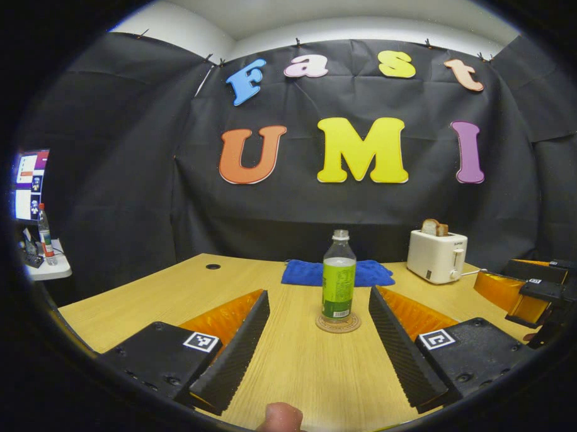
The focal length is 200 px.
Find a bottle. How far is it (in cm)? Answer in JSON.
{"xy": [340, 258], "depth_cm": 31.9}
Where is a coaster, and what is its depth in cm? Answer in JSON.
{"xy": [343, 327], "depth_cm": 29.9}
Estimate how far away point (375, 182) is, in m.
0.667
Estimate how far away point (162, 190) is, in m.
0.659
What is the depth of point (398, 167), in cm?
65.9
